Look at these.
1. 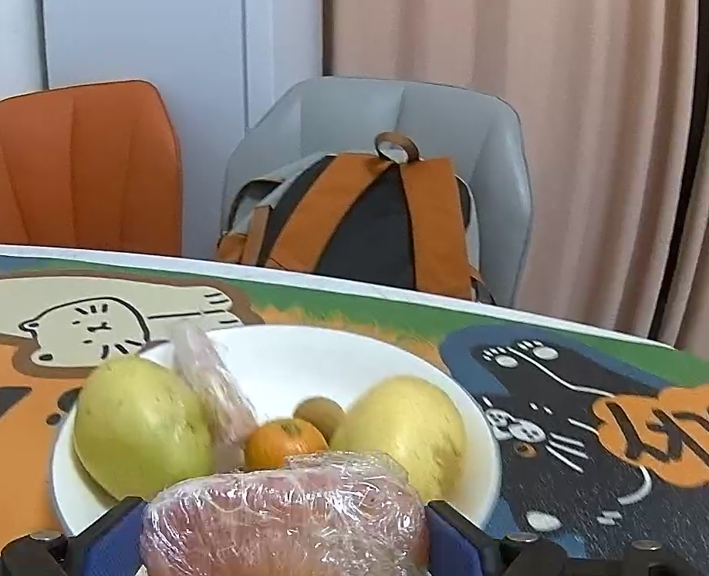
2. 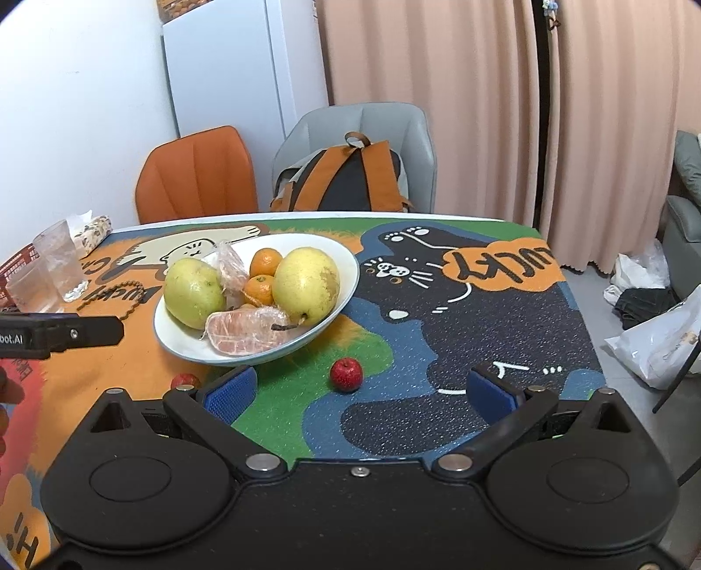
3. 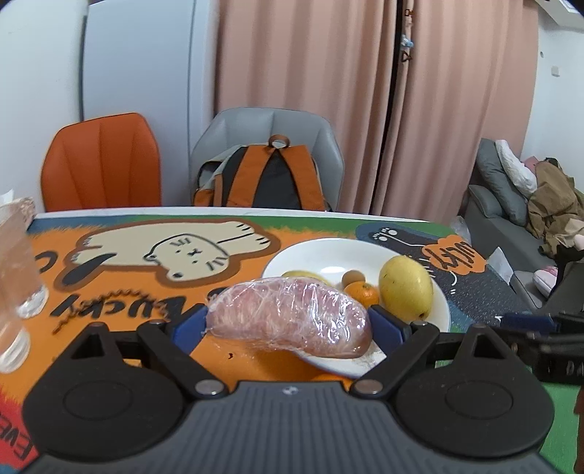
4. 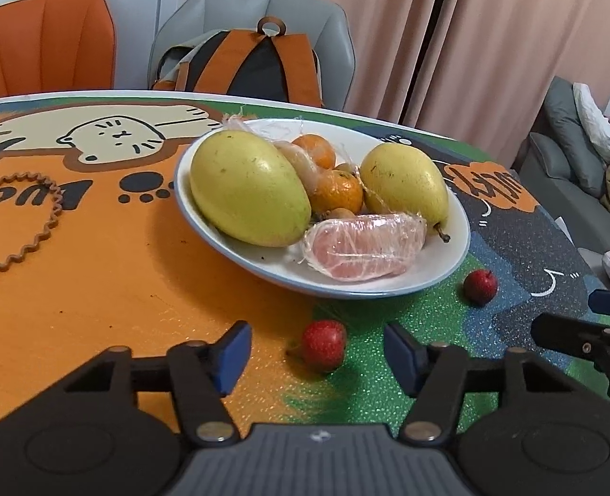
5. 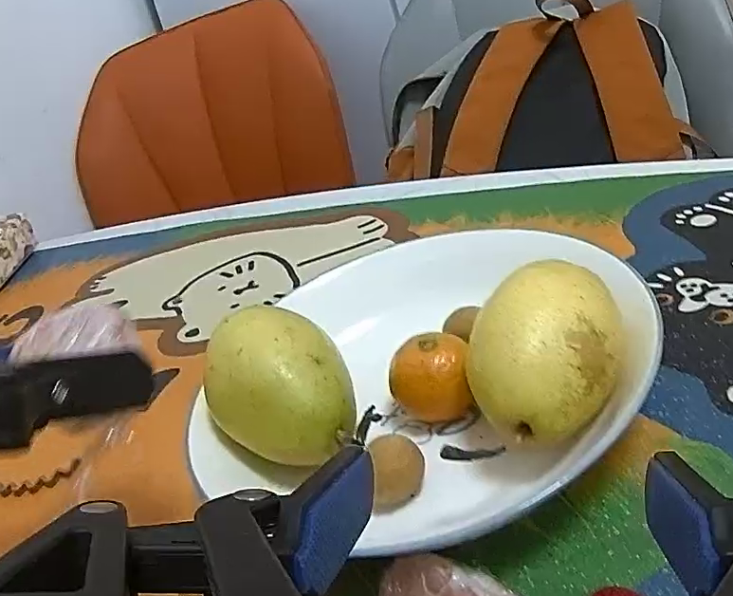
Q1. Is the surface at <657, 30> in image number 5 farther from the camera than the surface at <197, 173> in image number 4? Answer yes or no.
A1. Yes.

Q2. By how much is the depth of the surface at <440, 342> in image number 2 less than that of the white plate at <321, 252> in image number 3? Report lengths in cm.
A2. 7.2 cm.

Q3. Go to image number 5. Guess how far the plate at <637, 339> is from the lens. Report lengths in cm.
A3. 25.7 cm.

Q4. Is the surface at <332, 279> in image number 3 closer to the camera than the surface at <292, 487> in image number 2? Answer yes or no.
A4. No.

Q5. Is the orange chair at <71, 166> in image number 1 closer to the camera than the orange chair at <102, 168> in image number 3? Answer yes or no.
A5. No.

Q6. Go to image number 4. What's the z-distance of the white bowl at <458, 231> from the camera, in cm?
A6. 22.9 cm.

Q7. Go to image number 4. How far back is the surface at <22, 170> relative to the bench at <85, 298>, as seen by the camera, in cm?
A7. 7.3 cm.

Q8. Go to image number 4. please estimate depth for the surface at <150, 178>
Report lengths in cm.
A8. 26.9 cm.

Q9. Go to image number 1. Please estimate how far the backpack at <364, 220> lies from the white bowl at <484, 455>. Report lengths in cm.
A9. 53.3 cm.

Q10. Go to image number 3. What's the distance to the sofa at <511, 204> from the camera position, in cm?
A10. 146.2 cm.

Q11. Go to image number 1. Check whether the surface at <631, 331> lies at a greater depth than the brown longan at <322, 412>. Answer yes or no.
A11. Yes.

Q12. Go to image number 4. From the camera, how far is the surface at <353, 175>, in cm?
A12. 26.0 cm.

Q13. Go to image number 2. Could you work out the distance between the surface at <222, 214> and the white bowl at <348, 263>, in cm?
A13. 97.3 cm.

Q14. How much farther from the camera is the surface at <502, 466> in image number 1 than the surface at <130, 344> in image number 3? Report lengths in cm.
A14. 22.0 cm.

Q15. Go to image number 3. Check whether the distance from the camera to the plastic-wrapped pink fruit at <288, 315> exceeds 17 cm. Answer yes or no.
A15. No.

